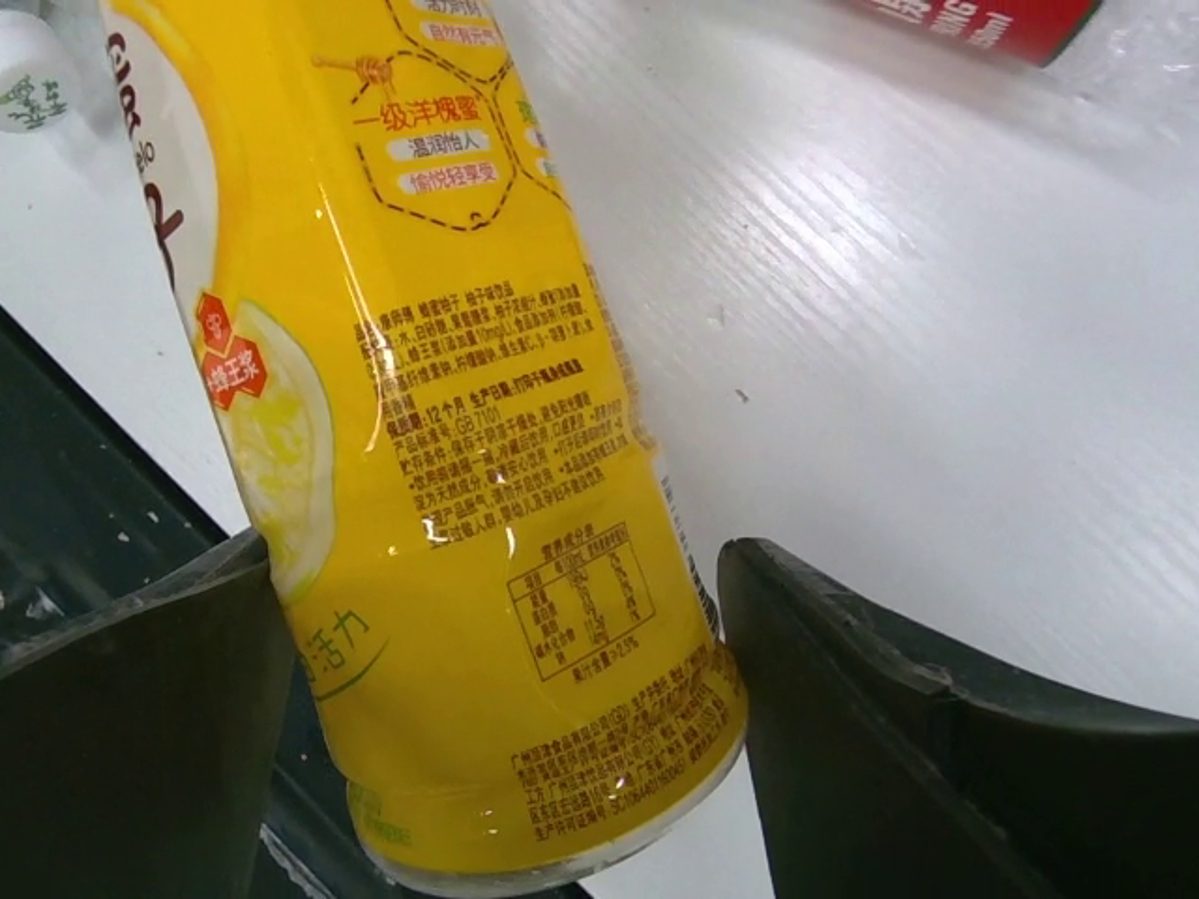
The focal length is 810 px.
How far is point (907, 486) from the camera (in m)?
0.22
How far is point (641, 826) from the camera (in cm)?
10.2
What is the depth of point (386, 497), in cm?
9.9
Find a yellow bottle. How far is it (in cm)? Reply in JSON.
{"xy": [414, 364], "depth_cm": 9.9}
